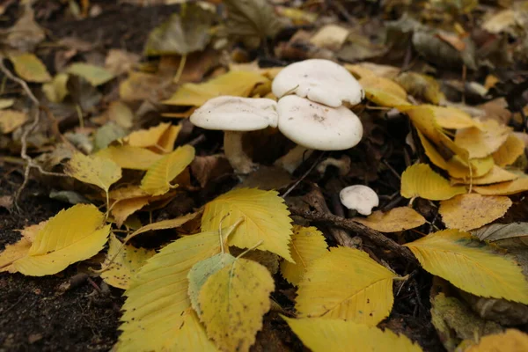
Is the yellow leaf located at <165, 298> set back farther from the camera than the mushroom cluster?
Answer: no
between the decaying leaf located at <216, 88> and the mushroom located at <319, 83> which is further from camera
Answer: The decaying leaf is further.
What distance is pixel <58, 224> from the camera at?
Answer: Around 305 millimetres.
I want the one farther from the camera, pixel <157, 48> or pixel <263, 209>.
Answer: I'd go with pixel <157, 48>.
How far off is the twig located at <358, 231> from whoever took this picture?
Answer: Its depth is about 317 millimetres.
